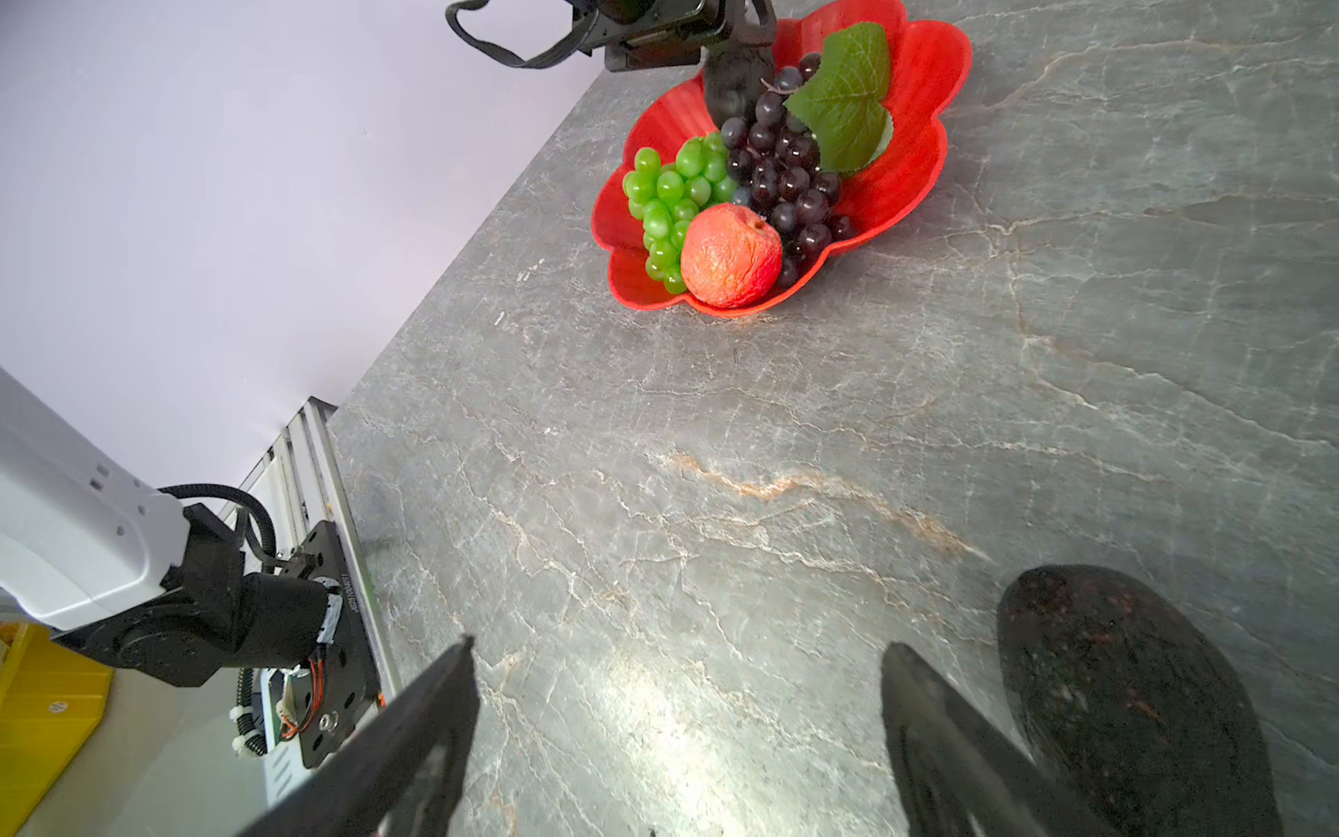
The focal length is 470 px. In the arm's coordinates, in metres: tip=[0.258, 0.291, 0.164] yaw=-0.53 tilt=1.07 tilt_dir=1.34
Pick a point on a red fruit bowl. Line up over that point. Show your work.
Red fruit bowl: pixel (932, 47)
Where the gripper would land: (832, 682)
Error right in the image: about 0.123 m
Error up in the image: about 0.303 m
Image right, in the arm's axes = (cos(yaw), sin(yaw)) = (cos(-0.53), sin(-0.53)) = (0.863, -0.506)
Image up, in the arm's axes = (-sin(yaw), cos(yaw)) = (0.506, 0.863)
Move = error right * image right + error up * image up = 0.123 * (0.863, -0.506) + 0.303 * (0.506, 0.863) = (0.259, 0.199) m
New position = tip + move = (0.258, 0.291) + (0.259, 0.199) = (0.517, 0.490) m
Length of the move = sqrt(0.259^2 + 0.199^2) = 0.327 m
Lined up to begin with (within 0.02 m)? 0.327 >= 0.02, so no
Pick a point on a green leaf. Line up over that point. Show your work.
Green leaf: pixel (839, 100)
Where the gripper would land: (832, 682)
Error right in the image: about 0.068 m
Error up in the image: about 0.288 m
Image right, in the arm's axes = (cos(yaw), sin(yaw)) = (cos(-0.53), sin(-0.53)) = (0.863, -0.506)
Image up, in the arm's axes = (-sin(yaw), cos(yaw)) = (0.506, 0.863)
Move = error right * image right + error up * image up = 0.068 * (0.863, -0.506) + 0.288 * (0.506, 0.863) = (0.204, 0.214) m
New position = tip + move = (0.258, 0.291) + (0.204, 0.214) = (0.462, 0.505) m
Length of the move = sqrt(0.204^2 + 0.214^2) = 0.296 m
Lined up to begin with (within 0.02 m)? 0.296 >= 0.02, so no
